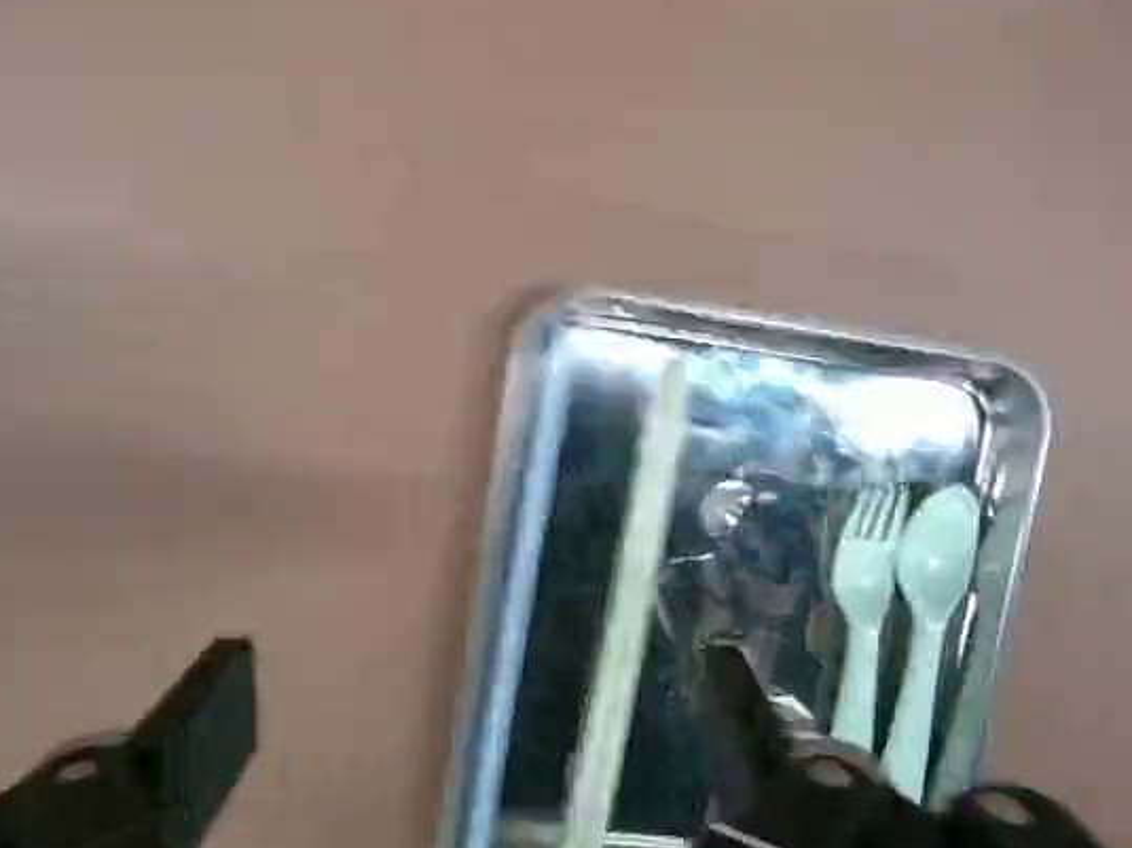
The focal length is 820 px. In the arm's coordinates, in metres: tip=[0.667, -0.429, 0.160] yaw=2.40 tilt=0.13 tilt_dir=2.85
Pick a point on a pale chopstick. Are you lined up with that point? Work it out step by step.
Pale chopstick: at (623, 595)
Going straight down, the gripper lands at: (463, 492)
Offset right in the image ≈ 0.061 m
Offset up in the image ≈ -0.040 m
Image right, in the arm's axes = (cos(yaw), sin(yaw)) = (cos(2.40), sin(2.40)) = (-0.737, 0.675)
Image up, in the arm's axes = (-sin(yaw), cos(yaw)) = (-0.675, -0.737)
Move = offset right × image right + offset up × image up = 0.061 × (-0.737, 0.675) + (-0.040) × (-0.675, -0.737) = (-0.018, 0.071) m
Goal = tip + move = (0.667, -0.429) + (-0.018, 0.071) = (0.649, -0.358) m
Length of the move = √((-0.018)² + 0.071²) = 0.073 m
Lined up (within 0.02 m)? 0.073 ≥ 0.02, so no
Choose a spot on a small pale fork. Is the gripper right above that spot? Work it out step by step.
Small pale fork: at (862, 582)
Going straight down, the gripper lands at: (463, 492)
Offset right in the image ≈ 0.159 m
Offset up in the image ≈ -0.039 m
Image right, in the arm's axes = (cos(yaw), sin(yaw)) = (cos(2.40), sin(2.40)) = (-0.737, 0.675)
Image up, in the arm's axes = (-sin(yaw), cos(yaw)) = (-0.675, -0.737)
Move = offset right × image right + offset up × image up = 0.159 × (-0.737, 0.675) + (-0.039) × (-0.675, -0.737) = (-0.091, 0.136) m
Goal = tip + move = (0.667, -0.429) + (-0.091, 0.136) = (0.576, -0.293) m
Length of the move = √((-0.091)² + 0.136²) = 0.164 m
Lined up (within 0.02 m)? 0.164 ≥ 0.02, so no
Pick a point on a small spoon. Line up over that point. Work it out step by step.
Small spoon: at (936, 567)
Going straight down, the gripper lands at: (463, 492)
Offset right in the image ≈ 0.187 m
Offset up in the image ≈ -0.032 m
Image right, in the arm's axes = (cos(yaw), sin(yaw)) = (cos(2.40), sin(2.40)) = (-0.737, 0.675)
Image up, in the arm's axes = (-sin(yaw), cos(yaw)) = (-0.675, -0.737)
Move = offset right × image right + offset up × image up = 0.187 × (-0.737, 0.675) + (-0.032) × (-0.675, -0.737) = (-0.116, 0.150) m
Goal = tip + move = (0.667, -0.429) + (-0.116, 0.150) = (0.551, -0.279) m
Length of the move = √((-0.116)² + 0.150²) = 0.190 m
Lined up already (within 0.02 m)? 0.190 ≥ 0.02, so no
